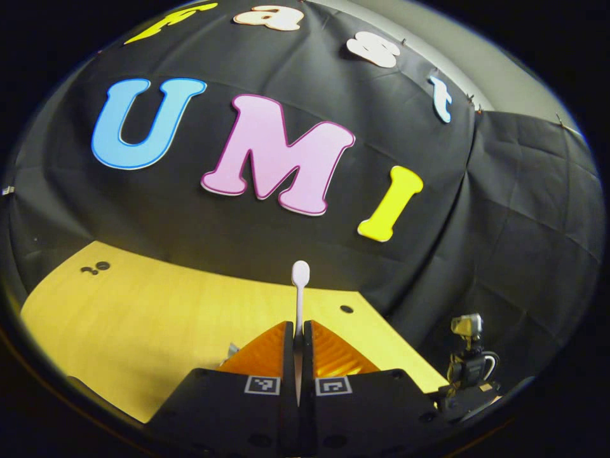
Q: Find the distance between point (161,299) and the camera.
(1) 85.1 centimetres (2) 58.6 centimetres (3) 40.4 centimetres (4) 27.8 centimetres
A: (3)
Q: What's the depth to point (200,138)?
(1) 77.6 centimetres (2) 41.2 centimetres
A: (2)
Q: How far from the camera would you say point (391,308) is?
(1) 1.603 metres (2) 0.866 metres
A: (2)
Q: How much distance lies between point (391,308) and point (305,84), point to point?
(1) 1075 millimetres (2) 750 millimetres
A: (1)
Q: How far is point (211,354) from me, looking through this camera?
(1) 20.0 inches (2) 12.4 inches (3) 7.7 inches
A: (2)
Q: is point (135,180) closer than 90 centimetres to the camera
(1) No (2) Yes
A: (2)
